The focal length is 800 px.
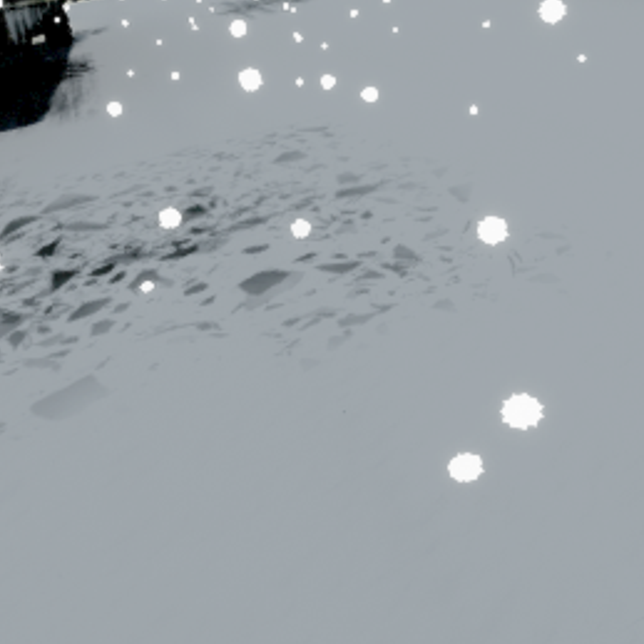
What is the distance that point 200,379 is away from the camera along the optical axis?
5.26 m

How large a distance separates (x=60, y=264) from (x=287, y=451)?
13.3 feet

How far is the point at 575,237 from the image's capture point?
588cm

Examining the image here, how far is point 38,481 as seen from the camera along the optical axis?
4.68 metres

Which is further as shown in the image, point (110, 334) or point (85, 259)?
point (85, 259)

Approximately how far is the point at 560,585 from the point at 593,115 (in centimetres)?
662

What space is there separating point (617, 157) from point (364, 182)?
2.52 meters

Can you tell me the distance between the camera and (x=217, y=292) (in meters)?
6.37

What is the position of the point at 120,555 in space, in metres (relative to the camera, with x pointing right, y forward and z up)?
(-0.89, 4.04, -1.02)

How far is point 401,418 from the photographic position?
4416mm

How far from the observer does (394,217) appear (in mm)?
6988

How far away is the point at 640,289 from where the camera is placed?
5.01 meters

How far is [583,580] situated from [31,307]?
5.07 metres

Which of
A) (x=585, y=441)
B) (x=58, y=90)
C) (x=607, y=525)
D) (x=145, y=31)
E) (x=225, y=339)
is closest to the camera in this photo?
(x=607, y=525)

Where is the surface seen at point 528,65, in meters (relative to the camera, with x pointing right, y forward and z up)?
(3.13, 11.33, 3.90)

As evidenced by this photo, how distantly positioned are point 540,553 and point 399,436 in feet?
3.54

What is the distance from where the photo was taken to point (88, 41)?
83.4 ft

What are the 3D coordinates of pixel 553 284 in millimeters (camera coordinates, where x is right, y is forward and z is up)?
(1591, 5329, 270)

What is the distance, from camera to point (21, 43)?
1426 centimetres

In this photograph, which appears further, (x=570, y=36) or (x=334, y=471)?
(x=570, y=36)

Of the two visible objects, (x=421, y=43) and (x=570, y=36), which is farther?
(x=421, y=43)

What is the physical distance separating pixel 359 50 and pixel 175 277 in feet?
32.4

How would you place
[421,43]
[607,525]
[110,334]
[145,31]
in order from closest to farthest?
1. [607,525]
2. [110,334]
3. [421,43]
4. [145,31]
